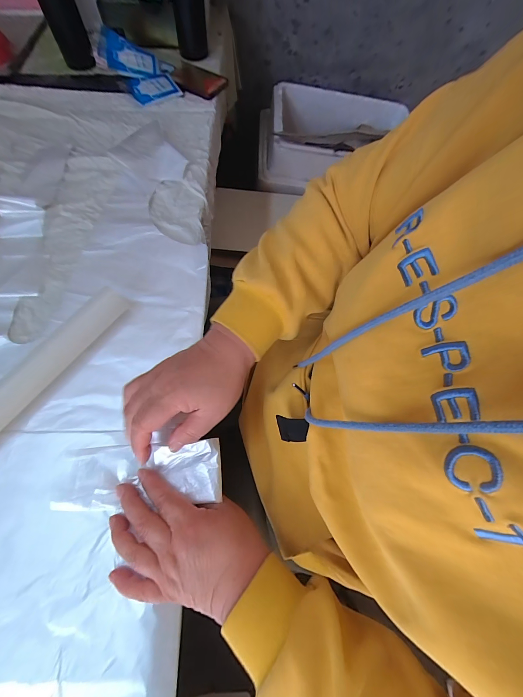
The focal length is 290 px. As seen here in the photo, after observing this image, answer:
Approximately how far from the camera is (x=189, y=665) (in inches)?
16.35

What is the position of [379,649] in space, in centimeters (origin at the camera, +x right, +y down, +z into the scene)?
(9.0, 22.9, 21.7)

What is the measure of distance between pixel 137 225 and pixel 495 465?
19.34 inches

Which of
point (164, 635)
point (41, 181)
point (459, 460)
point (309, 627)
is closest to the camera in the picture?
point (459, 460)

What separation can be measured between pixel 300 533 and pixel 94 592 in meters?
0.208

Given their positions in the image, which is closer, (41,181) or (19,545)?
(19,545)

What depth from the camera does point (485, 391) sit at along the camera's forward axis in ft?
0.482

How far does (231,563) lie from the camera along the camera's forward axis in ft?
0.839

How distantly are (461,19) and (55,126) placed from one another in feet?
3.170

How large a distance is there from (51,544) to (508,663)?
1.184ft

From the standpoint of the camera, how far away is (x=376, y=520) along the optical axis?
0.622 ft

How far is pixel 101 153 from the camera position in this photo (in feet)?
1.585

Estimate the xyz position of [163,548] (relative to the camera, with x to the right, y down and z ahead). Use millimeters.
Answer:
(-91, 185, 265)

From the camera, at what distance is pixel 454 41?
2.397ft

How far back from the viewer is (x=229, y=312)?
29.2 centimetres

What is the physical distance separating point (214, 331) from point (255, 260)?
0.278 feet

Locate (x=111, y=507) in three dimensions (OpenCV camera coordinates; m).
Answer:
(-0.158, 0.169, 0.302)

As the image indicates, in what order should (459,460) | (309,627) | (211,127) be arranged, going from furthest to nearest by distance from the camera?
1. (211,127)
2. (309,627)
3. (459,460)

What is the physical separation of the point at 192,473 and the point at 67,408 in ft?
0.559

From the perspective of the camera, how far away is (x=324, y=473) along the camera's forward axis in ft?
0.786

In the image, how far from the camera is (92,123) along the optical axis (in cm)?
51.7

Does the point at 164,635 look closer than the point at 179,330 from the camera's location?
Yes

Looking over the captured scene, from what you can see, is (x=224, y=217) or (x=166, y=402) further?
(x=224, y=217)
